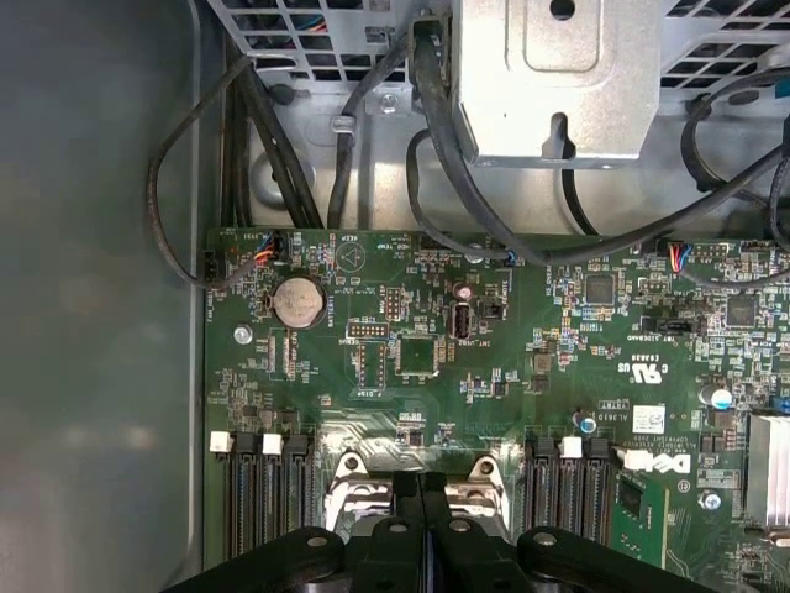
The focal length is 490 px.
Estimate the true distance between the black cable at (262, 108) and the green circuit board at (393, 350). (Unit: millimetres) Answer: 115 millimeters
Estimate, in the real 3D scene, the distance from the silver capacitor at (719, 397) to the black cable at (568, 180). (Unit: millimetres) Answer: 105 millimeters
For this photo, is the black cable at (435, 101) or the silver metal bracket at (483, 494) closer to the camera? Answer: The black cable
